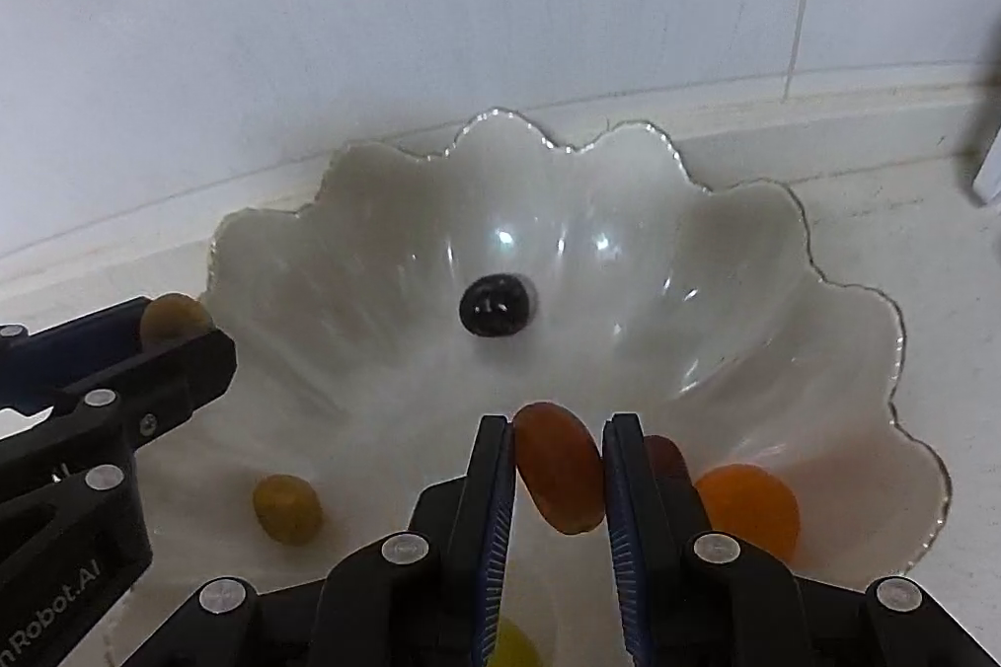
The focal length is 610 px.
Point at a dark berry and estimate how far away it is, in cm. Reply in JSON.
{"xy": [498, 304], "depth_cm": 25.0}
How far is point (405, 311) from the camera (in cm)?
26.5
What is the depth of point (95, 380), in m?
0.100
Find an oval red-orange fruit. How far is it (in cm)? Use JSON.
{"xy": [560, 465], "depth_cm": 11.4}
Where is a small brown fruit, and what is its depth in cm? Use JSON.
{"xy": [288, 509], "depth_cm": 19.8}
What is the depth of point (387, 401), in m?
0.250
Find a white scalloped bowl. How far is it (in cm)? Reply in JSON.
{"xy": [372, 203], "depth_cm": 25.7}
